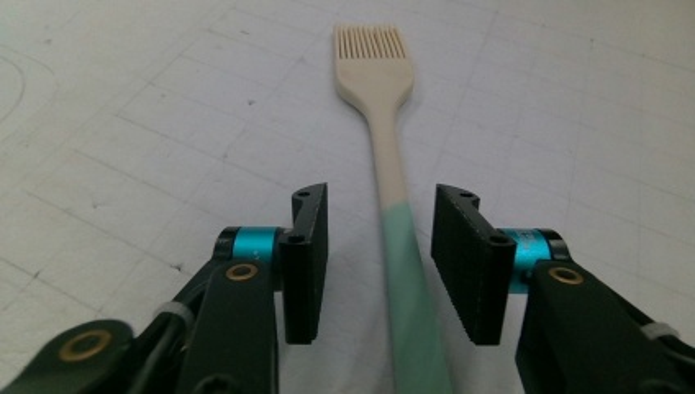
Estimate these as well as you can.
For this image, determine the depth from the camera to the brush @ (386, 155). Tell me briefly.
About 5.1 in from the camera.
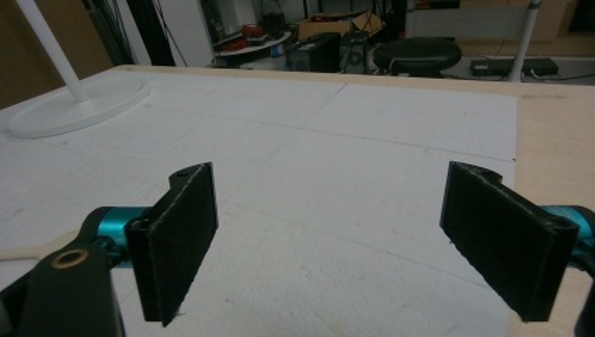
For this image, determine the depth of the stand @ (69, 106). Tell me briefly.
About 19.2 in from the camera.
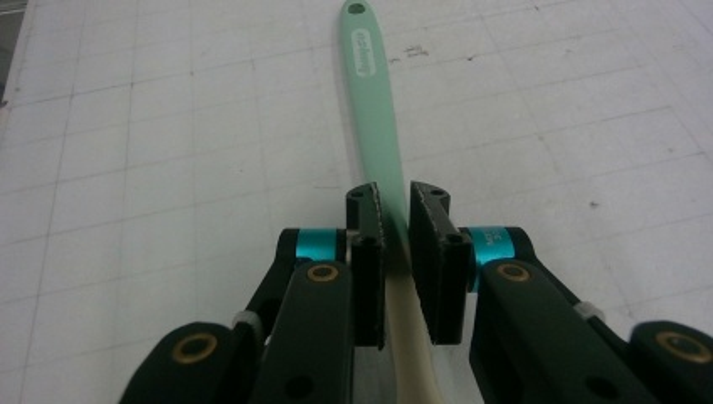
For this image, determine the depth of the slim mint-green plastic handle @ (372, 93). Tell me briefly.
About 5.2 in from the camera.
